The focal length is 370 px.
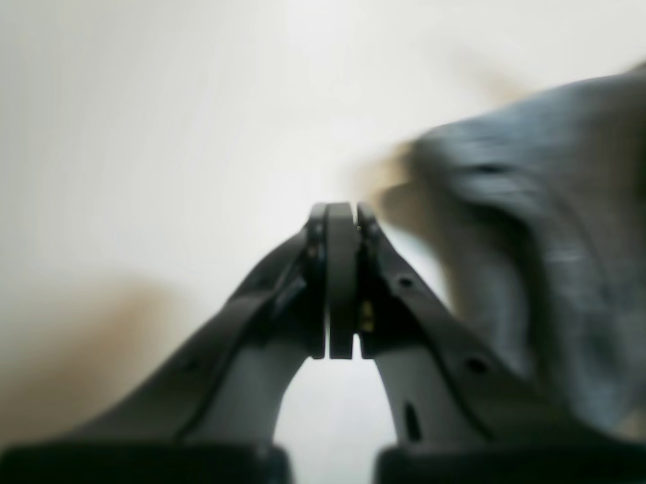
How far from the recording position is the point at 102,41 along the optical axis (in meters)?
0.21

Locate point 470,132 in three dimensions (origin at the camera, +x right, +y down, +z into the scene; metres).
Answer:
(0.099, -0.073, 0.240)

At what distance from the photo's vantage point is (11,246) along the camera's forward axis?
0.612 feet

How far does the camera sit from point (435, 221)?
230mm

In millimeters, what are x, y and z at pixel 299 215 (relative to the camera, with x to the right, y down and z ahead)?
(-13, -15, 213)

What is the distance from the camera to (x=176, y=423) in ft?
0.17

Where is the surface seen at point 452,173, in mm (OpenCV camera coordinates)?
(83, -43, 230)

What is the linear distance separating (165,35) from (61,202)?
0.11m

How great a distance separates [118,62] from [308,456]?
0.24 meters

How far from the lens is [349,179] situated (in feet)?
0.73

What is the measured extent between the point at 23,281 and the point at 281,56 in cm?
18.8

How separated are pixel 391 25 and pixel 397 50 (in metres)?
0.02

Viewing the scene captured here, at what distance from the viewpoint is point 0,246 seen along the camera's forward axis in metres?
0.19

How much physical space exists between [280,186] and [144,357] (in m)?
0.11

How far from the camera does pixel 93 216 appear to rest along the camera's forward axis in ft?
0.65

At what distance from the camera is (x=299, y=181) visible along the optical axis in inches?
8.51

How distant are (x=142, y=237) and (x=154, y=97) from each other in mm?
80

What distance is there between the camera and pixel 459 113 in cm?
24.4

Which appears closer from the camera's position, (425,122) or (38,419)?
(38,419)
